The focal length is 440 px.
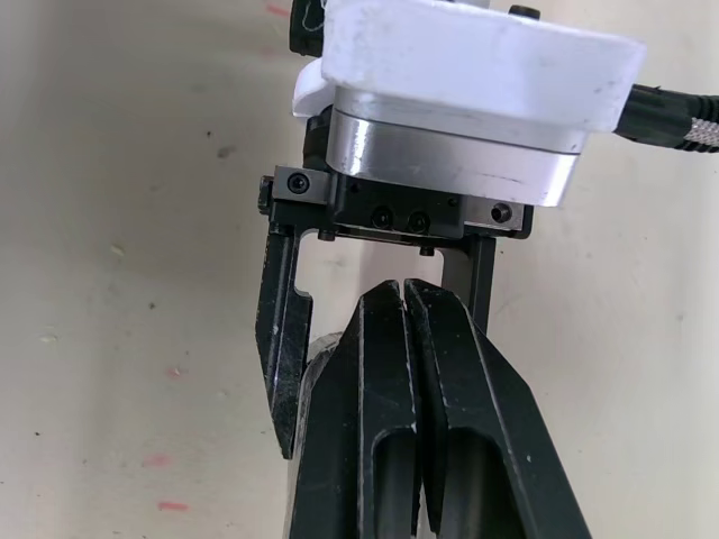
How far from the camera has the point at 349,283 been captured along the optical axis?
7.83 inches

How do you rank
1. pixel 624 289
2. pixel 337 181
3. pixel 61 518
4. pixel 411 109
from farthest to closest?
1. pixel 624 289
2. pixel 61 518
3. pixel 337 181
4. pixel 411 109

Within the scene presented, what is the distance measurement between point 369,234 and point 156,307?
11.2 centimetres

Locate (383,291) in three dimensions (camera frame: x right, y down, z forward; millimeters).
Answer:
(5, 5, 94)

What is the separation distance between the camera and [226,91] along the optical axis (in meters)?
0.195

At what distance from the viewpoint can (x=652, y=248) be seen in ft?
0.765

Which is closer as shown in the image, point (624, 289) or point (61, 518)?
point (61, 518)

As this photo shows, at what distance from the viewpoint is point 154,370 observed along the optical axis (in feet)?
0.591

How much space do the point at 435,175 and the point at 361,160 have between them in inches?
0.51

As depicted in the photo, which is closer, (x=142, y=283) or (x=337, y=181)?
(x=337, y=181)

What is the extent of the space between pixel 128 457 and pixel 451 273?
5.85 inches

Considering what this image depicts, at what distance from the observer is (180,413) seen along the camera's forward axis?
0.593ft

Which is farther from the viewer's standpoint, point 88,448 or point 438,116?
point 88,448

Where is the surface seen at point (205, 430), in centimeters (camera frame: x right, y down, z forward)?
(-6.5, 6.7, 18.2)

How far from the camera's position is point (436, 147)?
0.239 ft

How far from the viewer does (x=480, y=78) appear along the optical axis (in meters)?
0.063

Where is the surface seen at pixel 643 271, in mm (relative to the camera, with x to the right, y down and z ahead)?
(151, 1, 231)

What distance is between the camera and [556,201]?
0.076 meters

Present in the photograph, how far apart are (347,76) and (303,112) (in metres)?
0.064

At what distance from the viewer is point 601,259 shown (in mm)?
226

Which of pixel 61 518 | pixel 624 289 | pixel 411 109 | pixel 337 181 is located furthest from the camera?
pixel 624 289

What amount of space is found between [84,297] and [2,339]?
3.4 centimetres

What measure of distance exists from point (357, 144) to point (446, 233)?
0.046 m
